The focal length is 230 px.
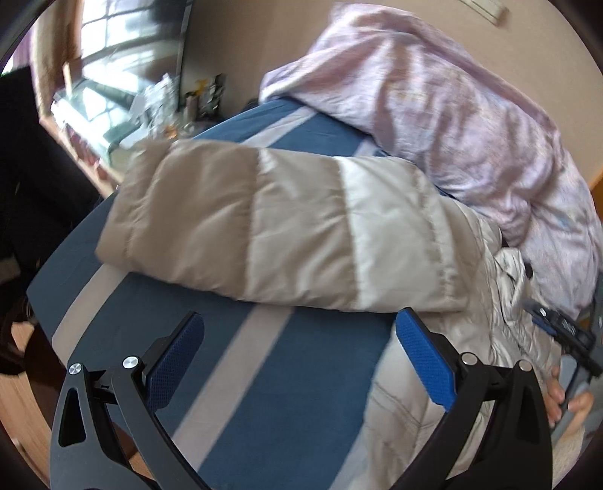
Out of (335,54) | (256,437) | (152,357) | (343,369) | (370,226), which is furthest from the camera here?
(335,54)

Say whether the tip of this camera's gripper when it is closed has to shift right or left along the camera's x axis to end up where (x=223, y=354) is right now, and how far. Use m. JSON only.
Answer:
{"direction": "left", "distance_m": 0.056}

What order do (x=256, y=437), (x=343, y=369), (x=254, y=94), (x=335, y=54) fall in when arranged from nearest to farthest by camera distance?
1. (x=256, y=437)
2. (x=343, y=369)
3. (x=335, y=54)
4. (x=254, y=94)

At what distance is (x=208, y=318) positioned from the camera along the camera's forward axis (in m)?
0.161

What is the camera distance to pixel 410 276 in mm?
187

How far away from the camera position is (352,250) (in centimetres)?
19.9

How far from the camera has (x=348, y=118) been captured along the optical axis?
0.360 m

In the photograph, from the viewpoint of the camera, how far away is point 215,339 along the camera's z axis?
0.154 metres

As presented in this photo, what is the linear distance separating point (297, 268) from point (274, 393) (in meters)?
0.099

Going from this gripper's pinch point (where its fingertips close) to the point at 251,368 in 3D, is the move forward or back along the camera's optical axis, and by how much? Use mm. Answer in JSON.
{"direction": "forward", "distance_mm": 21}

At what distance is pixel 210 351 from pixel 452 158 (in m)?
0.451

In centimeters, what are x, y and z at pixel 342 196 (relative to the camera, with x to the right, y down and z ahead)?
(4.2, -4.9, 22.9)

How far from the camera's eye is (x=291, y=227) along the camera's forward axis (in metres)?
0.193

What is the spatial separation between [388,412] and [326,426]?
1.97 inches

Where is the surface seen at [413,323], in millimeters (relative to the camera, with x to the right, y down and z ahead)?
(50, 34, 90)

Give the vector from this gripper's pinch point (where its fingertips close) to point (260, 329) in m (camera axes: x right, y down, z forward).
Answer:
(-0.031, 0.031, 0.039)

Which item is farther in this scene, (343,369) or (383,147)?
(383,147)

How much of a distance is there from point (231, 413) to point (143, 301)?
108mm

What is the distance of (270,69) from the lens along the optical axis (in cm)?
54.1

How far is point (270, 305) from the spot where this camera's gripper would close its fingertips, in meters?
0.059

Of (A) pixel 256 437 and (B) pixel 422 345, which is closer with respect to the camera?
(B) pixel 422 345

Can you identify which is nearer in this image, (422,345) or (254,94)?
(422,345)

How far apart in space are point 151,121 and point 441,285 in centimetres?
82.4

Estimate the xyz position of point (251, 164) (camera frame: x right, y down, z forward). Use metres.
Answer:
(-0.048, -0.080, 0.218)

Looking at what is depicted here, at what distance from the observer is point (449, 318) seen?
20.0cm

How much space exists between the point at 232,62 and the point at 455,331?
86.3cm

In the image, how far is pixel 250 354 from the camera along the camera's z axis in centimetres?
15.7
